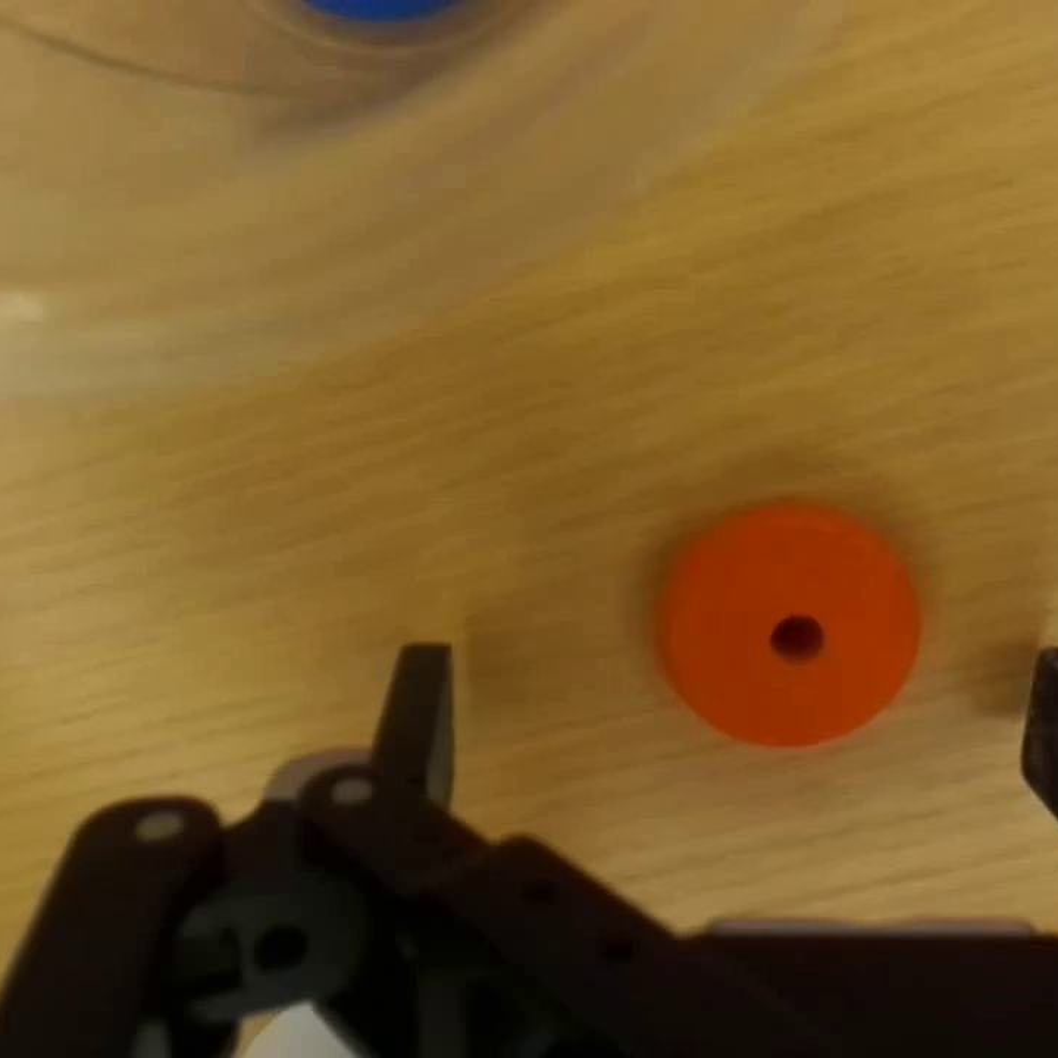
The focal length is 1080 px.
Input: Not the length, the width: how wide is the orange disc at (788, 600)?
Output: 1.5 in.
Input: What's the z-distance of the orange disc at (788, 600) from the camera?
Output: 6.2 in.
